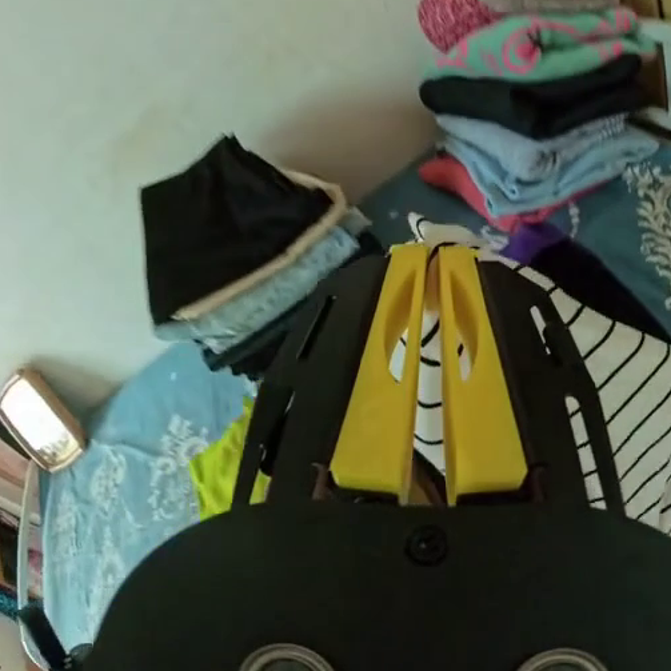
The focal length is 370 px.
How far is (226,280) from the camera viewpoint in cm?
73.8

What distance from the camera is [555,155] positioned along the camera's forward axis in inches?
23.16

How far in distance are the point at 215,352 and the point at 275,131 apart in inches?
24.23

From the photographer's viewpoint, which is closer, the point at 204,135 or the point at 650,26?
the point at 650,26

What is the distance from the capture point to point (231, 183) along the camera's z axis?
828mm

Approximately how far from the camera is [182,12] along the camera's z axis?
0.69 metres

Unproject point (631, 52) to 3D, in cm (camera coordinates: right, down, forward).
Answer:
(57.5, -55.5, 43.8)

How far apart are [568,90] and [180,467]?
46.42 inches

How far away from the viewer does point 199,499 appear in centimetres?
75.5

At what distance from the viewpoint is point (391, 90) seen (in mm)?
917

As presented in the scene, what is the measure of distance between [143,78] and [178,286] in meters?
0.58

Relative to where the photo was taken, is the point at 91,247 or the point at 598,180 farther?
the point at 91,247

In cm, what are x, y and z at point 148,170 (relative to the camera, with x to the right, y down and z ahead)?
(-55.6, -43.3, 95.6)

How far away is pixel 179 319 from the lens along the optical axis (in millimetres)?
734

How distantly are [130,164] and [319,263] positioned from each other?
2.209 ft

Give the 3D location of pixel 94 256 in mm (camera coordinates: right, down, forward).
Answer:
(-775, -204, 1070)

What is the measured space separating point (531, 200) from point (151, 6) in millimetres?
1044

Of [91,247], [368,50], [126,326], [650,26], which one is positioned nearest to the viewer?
[650,26]

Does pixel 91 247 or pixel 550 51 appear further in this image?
pixel 91 247

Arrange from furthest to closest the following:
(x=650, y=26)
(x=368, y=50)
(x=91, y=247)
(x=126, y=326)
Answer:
(x=126, y=326), (x=91, y=247), (x=368, y=50), (x=650, y=26)

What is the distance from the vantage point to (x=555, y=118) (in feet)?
1.72

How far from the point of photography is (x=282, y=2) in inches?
27.95

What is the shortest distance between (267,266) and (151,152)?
56.7 centimetres
